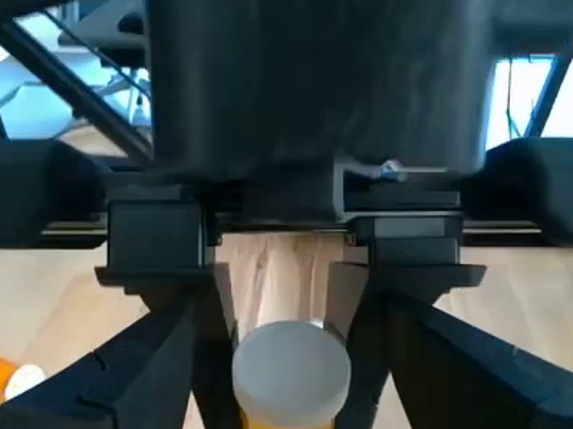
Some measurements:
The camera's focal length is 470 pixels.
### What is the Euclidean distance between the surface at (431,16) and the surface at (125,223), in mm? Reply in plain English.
Roughly 75 mm.

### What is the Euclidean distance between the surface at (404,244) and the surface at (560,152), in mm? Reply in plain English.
Roughly 42 mm.

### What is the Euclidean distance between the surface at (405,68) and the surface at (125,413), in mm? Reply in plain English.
Roughly 63 mm.

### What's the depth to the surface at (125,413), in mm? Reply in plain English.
59 mm from the camera.

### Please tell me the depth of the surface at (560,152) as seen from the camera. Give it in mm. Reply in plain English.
117 mm.

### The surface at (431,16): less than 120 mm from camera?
Yes.

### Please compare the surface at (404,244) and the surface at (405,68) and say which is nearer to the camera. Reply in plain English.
The surface at (405,68) is closer.

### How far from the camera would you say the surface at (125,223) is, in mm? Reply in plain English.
It's roughly 106 mm from the lens.

